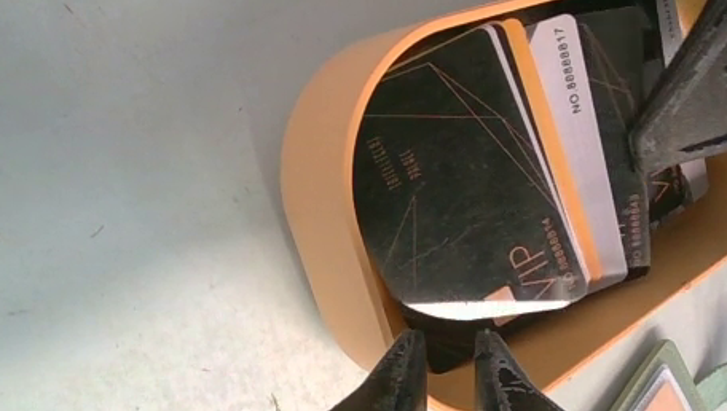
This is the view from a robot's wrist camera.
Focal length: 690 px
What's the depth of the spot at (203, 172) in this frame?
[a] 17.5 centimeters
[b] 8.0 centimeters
[a] 17.5 centimeters
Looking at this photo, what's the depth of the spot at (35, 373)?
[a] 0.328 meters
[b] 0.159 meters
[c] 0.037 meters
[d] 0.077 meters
[b] 0.159 meters
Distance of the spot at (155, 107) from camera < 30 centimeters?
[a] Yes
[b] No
[a] Yes
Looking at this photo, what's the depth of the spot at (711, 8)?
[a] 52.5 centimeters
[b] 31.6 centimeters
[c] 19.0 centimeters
[c] 19.0 centimeters
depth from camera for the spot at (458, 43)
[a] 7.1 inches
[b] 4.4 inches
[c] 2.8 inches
[a] 7.1 inches
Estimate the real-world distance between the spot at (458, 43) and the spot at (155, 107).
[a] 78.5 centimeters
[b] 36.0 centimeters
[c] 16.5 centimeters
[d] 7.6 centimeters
[d] 7.6 centimeters
